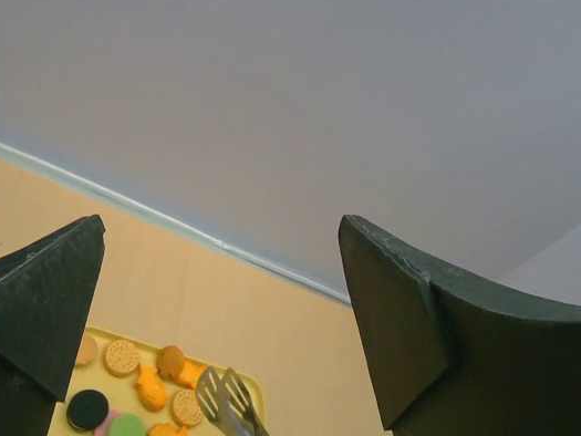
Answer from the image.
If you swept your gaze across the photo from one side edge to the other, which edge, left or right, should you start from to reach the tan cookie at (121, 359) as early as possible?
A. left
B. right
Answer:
A
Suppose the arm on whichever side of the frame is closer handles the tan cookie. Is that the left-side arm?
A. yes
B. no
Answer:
A
